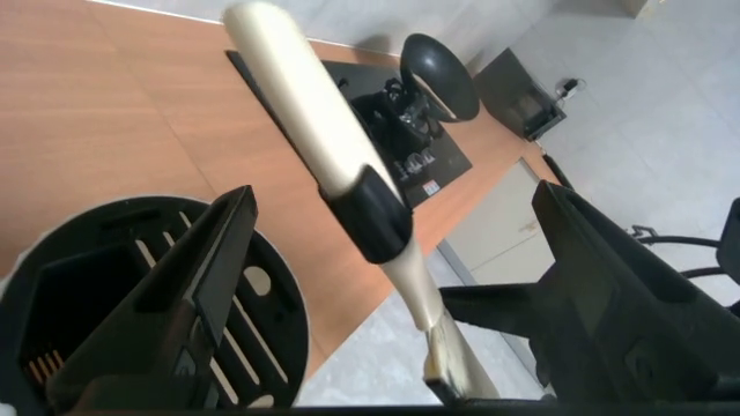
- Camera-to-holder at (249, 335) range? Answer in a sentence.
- The depth of the holder at (249, 335) is 19.6 cm.
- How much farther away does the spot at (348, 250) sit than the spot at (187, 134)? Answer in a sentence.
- Relative to the camera, the spot at (348, 250) is deeper than the spot at (187, 134) by 11.3 cm.
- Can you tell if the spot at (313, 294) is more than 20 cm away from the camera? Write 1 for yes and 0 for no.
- 1
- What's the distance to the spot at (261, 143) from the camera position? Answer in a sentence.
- The camera is separated from the spot at (261, 143) by 60.0 cm.
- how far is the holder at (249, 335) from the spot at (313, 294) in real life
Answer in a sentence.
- Taking depth into account, the spot at (313, 294) and the holder at (249, 335) are 31.6 cm apart.
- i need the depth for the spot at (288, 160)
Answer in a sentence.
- Along the camera's viewing axis, the spot at (288, 160) is 62.7 cm out.
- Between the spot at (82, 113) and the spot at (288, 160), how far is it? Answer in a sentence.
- Measured in 3D, the distance from the spot at (288, 160) to the spot at (82, 113) is 28.4 cm.
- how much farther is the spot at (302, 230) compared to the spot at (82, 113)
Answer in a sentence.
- The difference in camera distance, the spot at (302, 230) minus the spot at (82, 113), is 15.4 cm.
